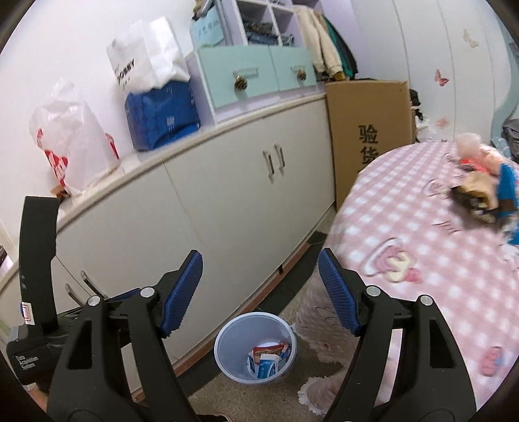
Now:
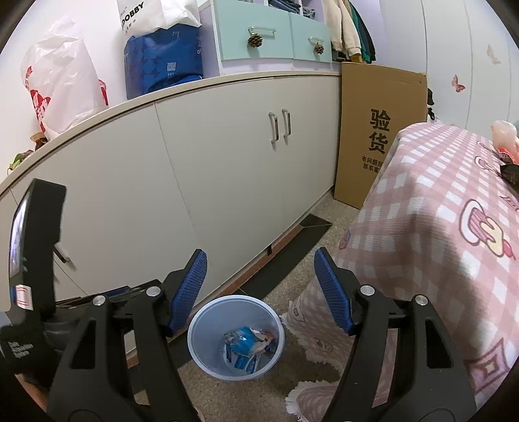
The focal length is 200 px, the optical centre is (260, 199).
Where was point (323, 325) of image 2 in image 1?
[318, 327]
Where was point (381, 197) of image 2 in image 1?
[330, 238]
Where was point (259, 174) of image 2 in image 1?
[261, 206]
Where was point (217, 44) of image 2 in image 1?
[207, 94]
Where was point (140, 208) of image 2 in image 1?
[164, 250]
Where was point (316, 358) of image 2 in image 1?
[327, 359]
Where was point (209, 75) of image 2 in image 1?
[205, 124]
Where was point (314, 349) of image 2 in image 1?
[323, 351]
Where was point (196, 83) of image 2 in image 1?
[195, 138]
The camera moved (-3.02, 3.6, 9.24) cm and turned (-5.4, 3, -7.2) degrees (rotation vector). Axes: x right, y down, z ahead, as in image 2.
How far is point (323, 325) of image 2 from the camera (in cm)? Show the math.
In image 1: (318, 327)
Lens distortion: too large to triangulate
Estimated depth ≈ 24.7 cm
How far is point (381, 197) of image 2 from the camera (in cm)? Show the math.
In image 1: (330, 238)
Lens distortion: too large to triangulate
Estimated depth ≈ 13.8 cm
